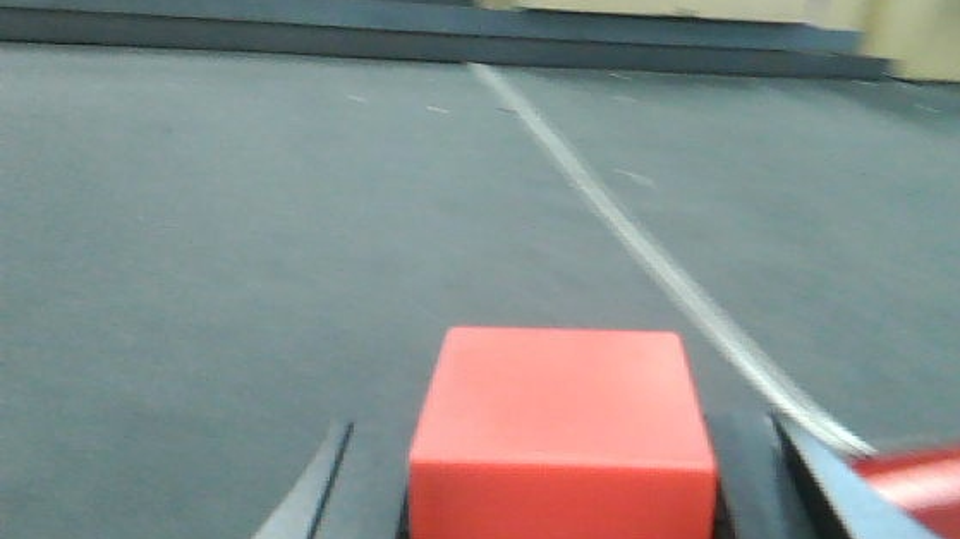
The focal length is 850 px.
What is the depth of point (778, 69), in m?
1.500
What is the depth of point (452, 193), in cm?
86.5
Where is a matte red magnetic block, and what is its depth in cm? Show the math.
Location: (562, 484)
Opposite edges: (411, 505), (713, 505)
Size in pixels = 713 - 411 = 302 px
Physical size ≈ 3.4 cm
Depth = focal length · physical size / size in pixels = 850 · 3.4 / 302 = 9.6 cm
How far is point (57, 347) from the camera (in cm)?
55.2
